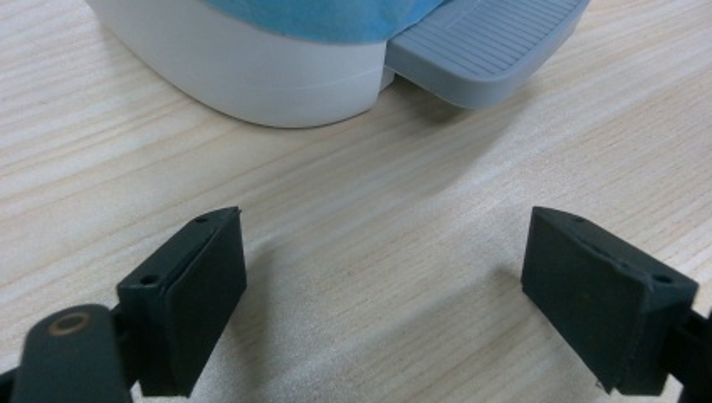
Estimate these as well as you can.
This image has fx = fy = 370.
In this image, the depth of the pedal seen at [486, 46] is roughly 111 mm.
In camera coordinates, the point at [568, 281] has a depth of 75 mm.
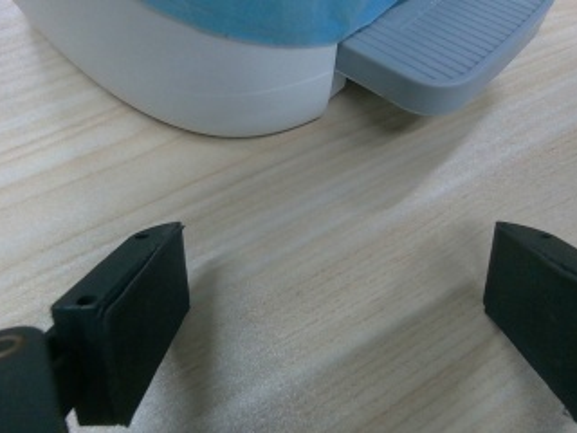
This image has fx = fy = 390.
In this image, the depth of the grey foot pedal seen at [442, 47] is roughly 110 mm.
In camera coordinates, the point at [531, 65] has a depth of 154 mm.
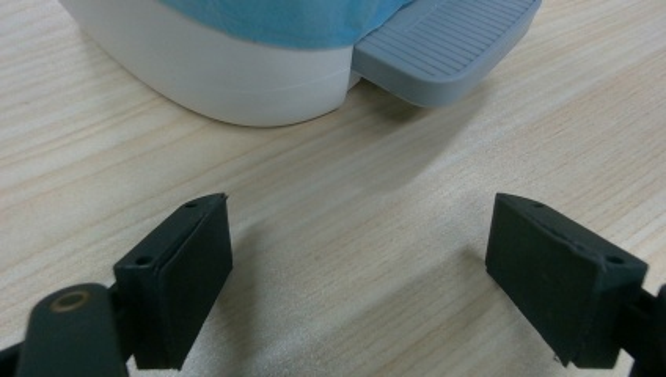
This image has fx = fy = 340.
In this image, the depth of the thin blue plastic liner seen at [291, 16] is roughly 93 mm.
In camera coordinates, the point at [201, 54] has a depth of 104 mm.
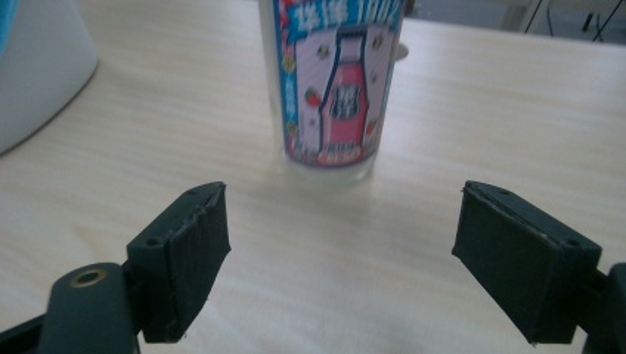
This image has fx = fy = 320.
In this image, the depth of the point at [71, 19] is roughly 244 mm.
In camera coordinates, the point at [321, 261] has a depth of 159 mm.
